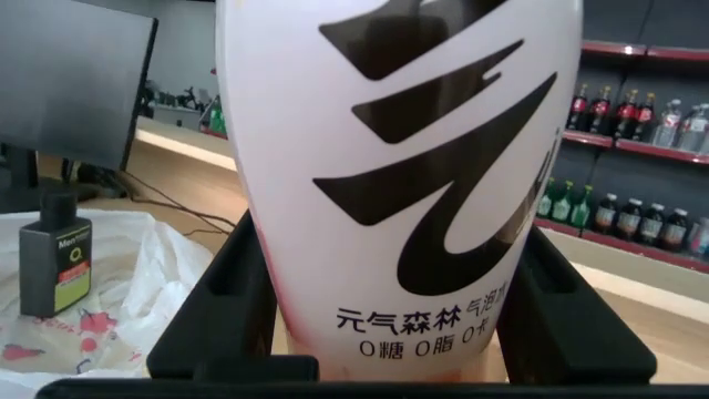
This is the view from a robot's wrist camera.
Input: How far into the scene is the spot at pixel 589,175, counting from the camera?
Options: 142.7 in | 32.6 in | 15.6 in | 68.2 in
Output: 68.2 in
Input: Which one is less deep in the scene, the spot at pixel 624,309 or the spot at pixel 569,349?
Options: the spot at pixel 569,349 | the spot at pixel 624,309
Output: the spot at pixel 569,349
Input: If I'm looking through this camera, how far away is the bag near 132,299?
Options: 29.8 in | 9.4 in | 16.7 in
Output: 16.7 in
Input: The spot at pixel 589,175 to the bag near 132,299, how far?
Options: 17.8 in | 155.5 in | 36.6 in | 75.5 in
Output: 75.5 in
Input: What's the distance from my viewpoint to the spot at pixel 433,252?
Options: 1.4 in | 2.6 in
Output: 2.6 in
